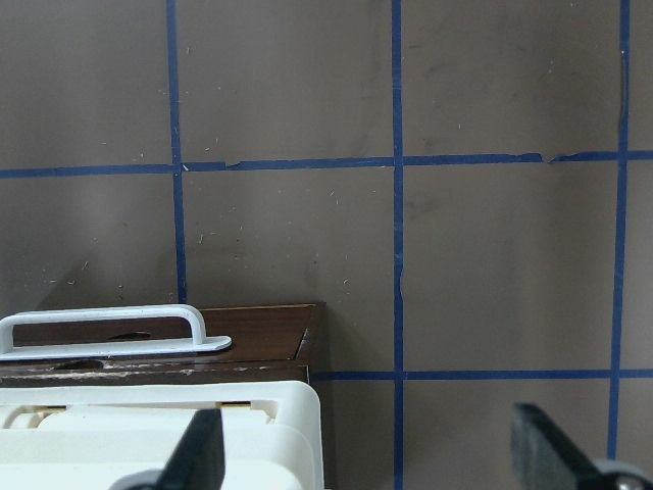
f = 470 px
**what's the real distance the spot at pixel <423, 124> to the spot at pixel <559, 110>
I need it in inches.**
That's roughly 5.6 inches.

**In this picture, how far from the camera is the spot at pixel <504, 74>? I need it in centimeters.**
Around 50.0 centimeters.

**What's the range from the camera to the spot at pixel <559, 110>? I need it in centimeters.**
Close to 50.1 centimeters.

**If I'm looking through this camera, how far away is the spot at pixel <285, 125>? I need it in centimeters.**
Roughly 51.7 centimeters.

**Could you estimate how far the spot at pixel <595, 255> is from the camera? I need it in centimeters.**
Roughly 51.2 centimeters.

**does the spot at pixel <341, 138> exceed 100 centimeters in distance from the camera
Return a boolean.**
False

